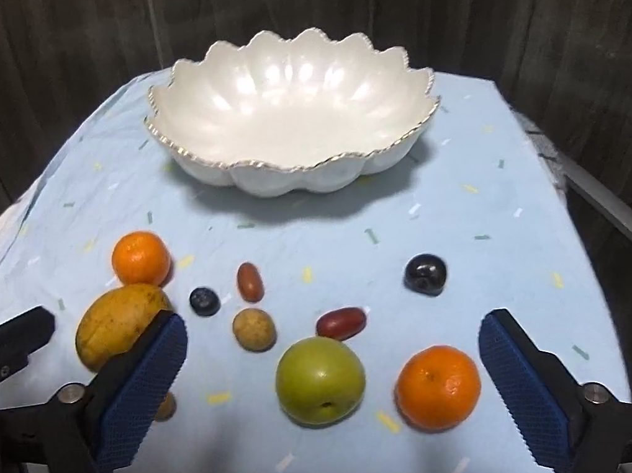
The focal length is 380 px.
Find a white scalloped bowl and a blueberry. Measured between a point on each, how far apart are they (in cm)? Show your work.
White scalloped bowl: pixel (269, 117), depth ~ 42.0 cm
Blueberry: pixel (424, 271), depth ~ 24.6 cm
Gap in the image plane ~ 19.4 cm
Depth gap = 42.0 - 24.6 = 17.4 cm
Total distance = sqrt(gap in the image plane**2 + depth gap**2) = sqrt(19.4**2 + 17.4**2) = 26.1 cm
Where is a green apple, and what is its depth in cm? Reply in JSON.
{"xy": [318, 377], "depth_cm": 17.1}
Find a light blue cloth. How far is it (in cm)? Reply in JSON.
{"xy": [473, 198], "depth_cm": 32.5}
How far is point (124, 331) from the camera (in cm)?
19.8
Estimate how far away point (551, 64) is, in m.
0.422
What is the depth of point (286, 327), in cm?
23.7
